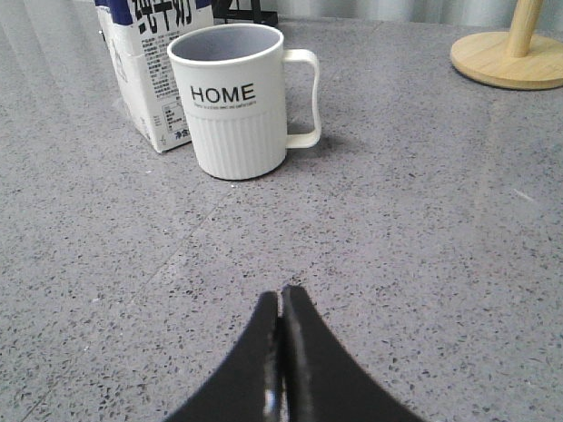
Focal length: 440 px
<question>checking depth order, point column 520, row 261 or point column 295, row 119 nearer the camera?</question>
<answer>Point column 520, row 261</answer>
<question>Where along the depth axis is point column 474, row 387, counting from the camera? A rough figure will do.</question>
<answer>8 inches</answer>
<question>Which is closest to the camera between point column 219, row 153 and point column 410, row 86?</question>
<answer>Point column 219, row 153</answer>
